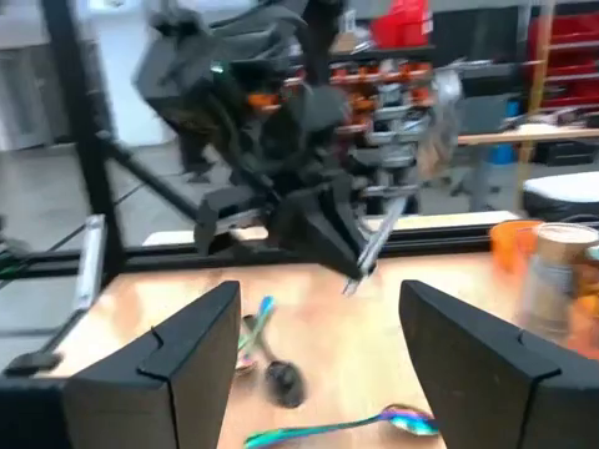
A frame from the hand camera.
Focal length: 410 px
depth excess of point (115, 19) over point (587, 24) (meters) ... 0.71
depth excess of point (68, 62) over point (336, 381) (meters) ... 0.14
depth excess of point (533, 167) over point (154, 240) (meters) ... 3.22
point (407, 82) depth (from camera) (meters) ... 2.07
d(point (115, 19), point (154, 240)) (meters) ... 4.61
